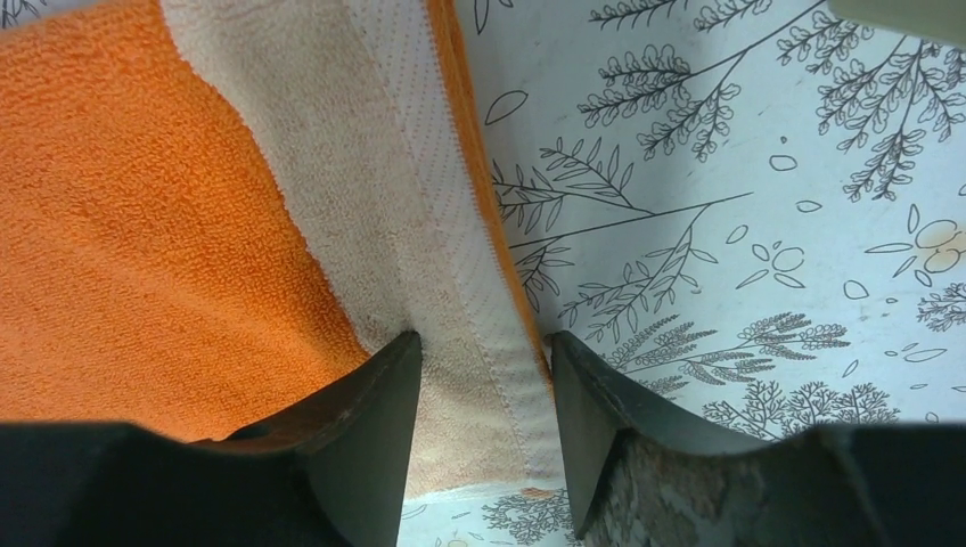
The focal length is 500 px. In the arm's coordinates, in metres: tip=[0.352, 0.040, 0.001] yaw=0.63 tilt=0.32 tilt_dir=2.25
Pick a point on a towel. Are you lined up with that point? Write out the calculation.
Towel: at (250, 225)
Where the gripper would land: (484, 336)
Error right in the picture ≈ -0.059 m
Error up in the picture ≈ 0.039 m
Picture right, in the arm's axes = (cos(yaw), sin(yaw)) = (cos(0.63), sin(0.63)) = (0.808, 0.589)
Picture up, in the arm's axes = (-sin(yaw), cos(yaw)) = (-0.589, 0.808)
Move = error right × picture right + error up × picture up = -0.059 × (0.808, 0.589) + 0.039 × (-0.589, 0.808) = (-0.071, -0.003) m
Target = tip + move = (0.352, 0.040) + (-0.071, -0.003) = (0.281, 0.037) m
Length of the move = √((-0.071)² + (-0.003)²) = 0.071 m
Lined up (within 0.02 m)? 0.071 ≥ 0.02, so no
